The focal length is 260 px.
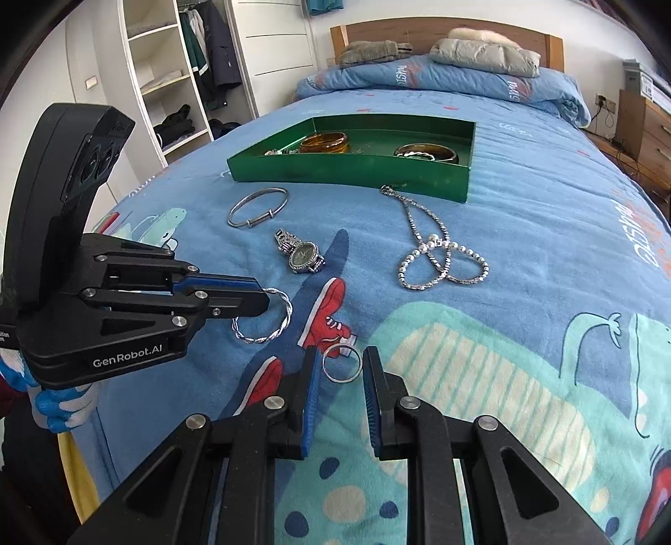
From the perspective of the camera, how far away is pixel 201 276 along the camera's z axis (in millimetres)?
139

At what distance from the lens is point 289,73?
1.331m

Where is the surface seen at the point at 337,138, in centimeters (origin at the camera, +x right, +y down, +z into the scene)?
(-0.6, -22.7, 35.2)

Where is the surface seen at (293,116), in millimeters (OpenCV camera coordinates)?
(-148, -523, 662)

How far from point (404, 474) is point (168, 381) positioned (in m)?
0.151

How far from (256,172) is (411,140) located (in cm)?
22.5

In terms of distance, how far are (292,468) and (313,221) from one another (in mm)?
181

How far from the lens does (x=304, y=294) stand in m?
0.162

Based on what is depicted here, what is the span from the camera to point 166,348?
88mm

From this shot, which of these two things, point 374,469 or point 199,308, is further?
point 199,308

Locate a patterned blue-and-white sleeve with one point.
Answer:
(55, 403)

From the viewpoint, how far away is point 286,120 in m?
0.630

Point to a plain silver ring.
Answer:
(342, 364)

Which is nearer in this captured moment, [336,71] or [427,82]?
[427,82]

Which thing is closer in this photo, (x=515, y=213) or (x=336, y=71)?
(x=515, y=213)

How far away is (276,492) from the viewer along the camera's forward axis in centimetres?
8.8

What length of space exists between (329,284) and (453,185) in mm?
137

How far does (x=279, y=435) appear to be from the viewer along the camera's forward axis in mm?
63

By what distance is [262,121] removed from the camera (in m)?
0.728
